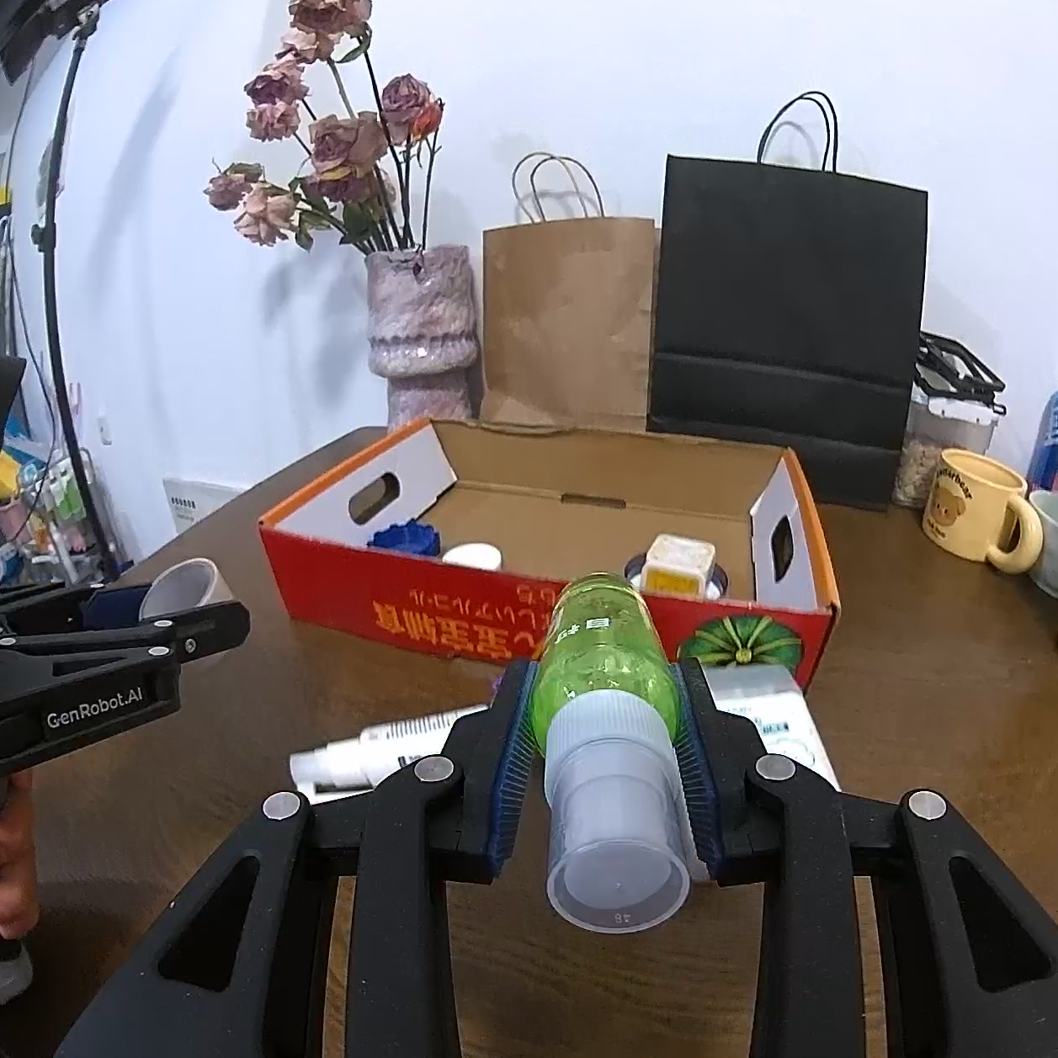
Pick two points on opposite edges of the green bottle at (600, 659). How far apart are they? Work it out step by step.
Real size ~ 2.7 cm
Edge pixels: (538, 667), (663, 653)
Size in the image = sqrt((663 - 538)**2 + (667 - 653)**2) = 126 px
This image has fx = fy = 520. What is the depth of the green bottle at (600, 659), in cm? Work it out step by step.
Distance from the camera = focal length * real size / size in the image = 520 * 2.7 / 126 = 11.1 cm
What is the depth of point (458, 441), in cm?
46.2
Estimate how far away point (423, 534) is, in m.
0.36
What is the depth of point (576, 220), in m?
0.47
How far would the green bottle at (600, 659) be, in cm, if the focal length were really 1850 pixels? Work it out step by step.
Distance from the camera = focal length * real size / size in the image = 1850 * 2.7 / 126 = 39.6 cm
